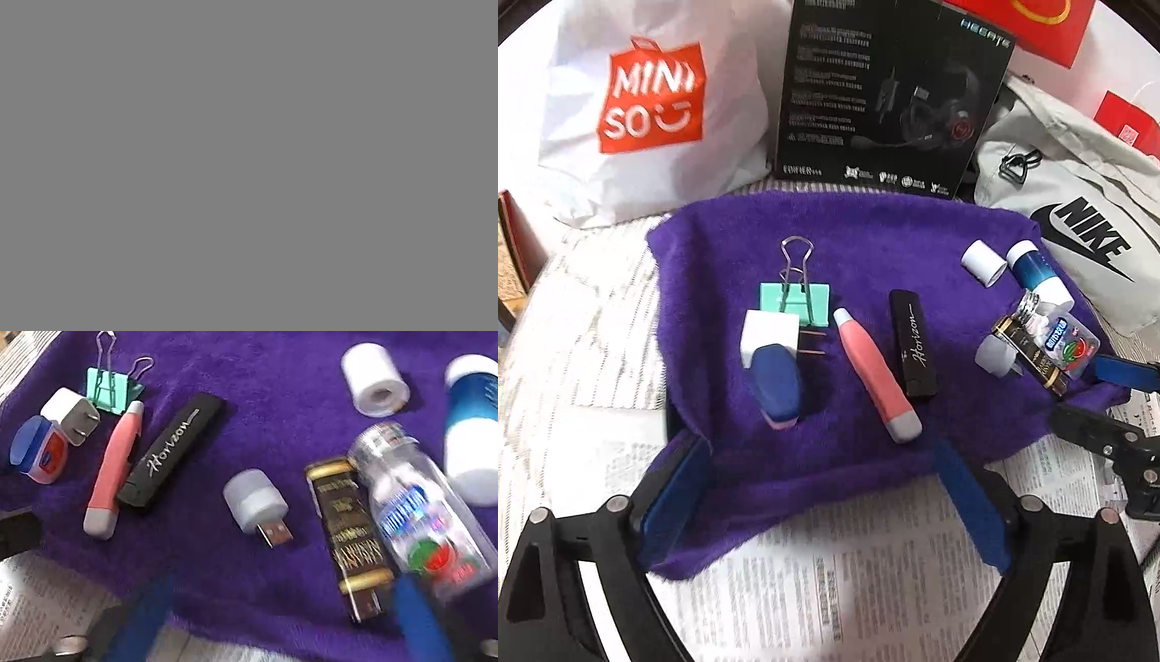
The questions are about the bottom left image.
The actual length of the USB light located at (255, 506) is close to 4 centimetres.
The blue-white bottle located at (479, 431) appears at a camera distance of 14 centimetres.
The span of the white roll located at (374, 380) along its longest direction is 4 centimetres.
Between the USB light located at (255, 506) and the white plug located at (70, 415), the greater distance from the camera belongs to the white plug.
The distance from the camera to the green binder clip located at (108, 385) is 21 centimetres.
